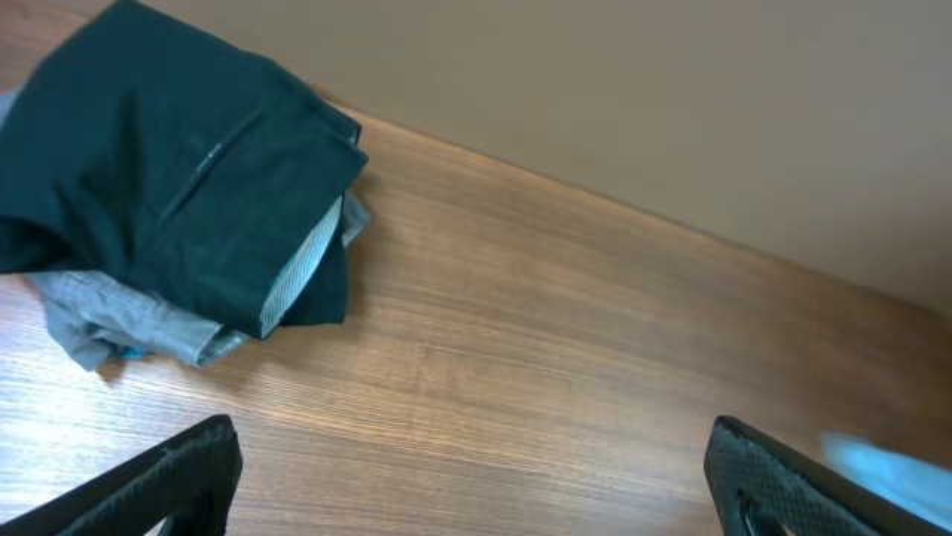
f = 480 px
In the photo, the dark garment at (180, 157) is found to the left of the gripper.
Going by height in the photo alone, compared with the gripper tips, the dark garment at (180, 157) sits higher.
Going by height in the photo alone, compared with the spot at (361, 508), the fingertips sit higher.
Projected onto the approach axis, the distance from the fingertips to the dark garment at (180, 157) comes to 30 centimetres.
